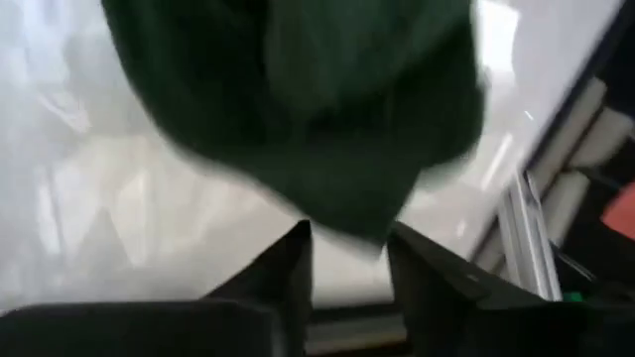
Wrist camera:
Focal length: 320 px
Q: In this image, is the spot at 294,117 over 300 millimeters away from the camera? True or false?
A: false
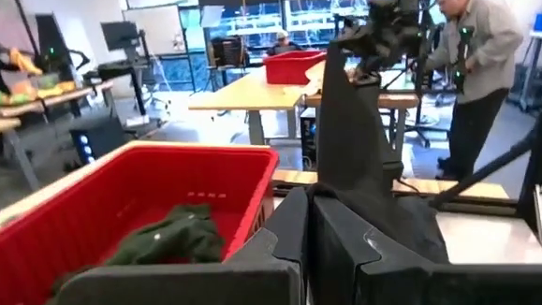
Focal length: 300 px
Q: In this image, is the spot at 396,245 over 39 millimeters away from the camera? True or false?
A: true
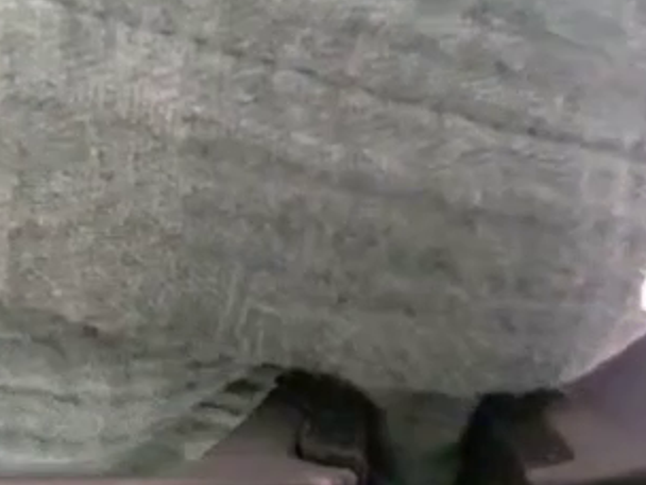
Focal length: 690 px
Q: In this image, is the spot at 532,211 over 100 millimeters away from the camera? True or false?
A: false
